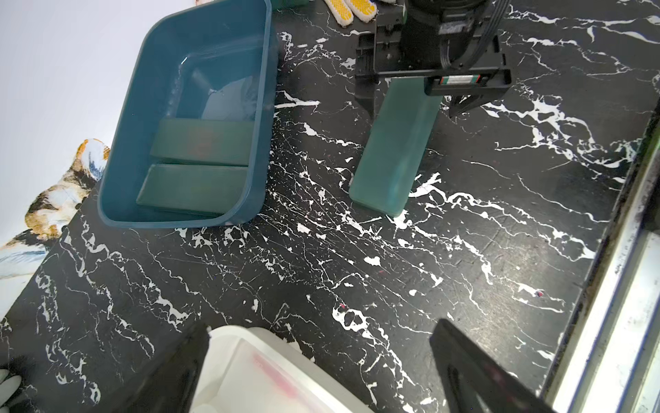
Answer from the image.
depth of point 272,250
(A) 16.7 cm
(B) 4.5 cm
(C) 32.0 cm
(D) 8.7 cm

(C) 32.0 cm

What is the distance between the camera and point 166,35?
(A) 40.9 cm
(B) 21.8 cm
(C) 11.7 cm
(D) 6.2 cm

(A) 40.9 cm

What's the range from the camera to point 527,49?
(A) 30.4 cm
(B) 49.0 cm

(A) 30.4 cm

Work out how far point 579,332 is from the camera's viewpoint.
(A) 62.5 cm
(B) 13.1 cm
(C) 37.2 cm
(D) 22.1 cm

(D) 22.1 cm

